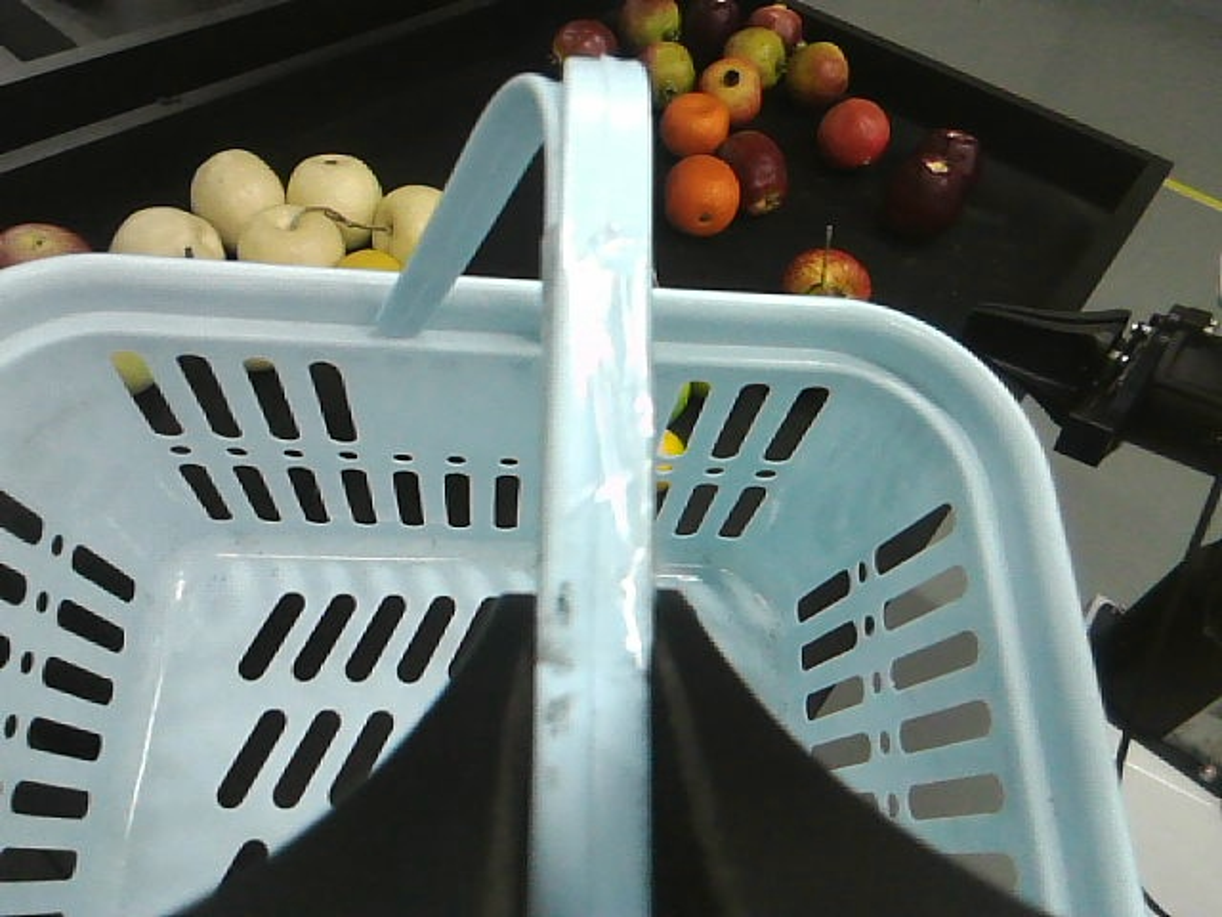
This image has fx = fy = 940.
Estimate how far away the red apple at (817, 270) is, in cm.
83.6
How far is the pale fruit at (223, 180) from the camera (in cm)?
82.2
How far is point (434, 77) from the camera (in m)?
1.087
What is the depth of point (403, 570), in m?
0.351
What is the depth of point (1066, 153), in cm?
105.6
